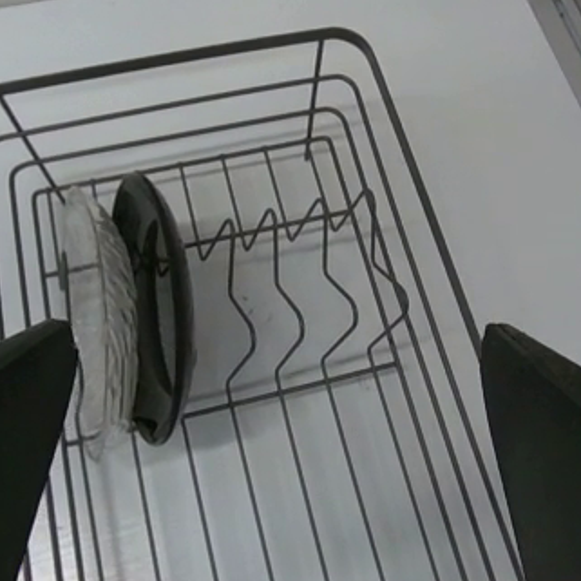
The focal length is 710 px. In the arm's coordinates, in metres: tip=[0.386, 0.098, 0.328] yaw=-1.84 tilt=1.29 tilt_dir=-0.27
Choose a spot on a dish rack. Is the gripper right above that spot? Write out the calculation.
Dish rack: pixel (312, 534)
Where the gripper would land: (284, 488)
Offset right in the picture ~ 0.016 m
Offset up in the picture ~ -0.026 m
Picture right, in the arm's axes = (cos(yaw), sin(yaw)) = (cos(-1.84), sin(-1.84)) = (-0.266, -0.964)
Picture up, in the arm's axes = (-sin(yaw), cos(yaw)) = (0.964, -0.266)
Move = offset right * picture right + offset up * picture up = 0.016 * (-0.266, -0.964) + (-0.026) * (0.964, -0.266) = (-0.029, -0.009) m
Target = tip + move = (0.386, 0.098) + (-0.029, -0.009) = (0.357, 0.089) m
Length of the move = sqrt((-0.029)**2 + (-0.009)**2) = 0.030 m
Lined up (within 0.02 m)? 0.030 >= 0.02, so no
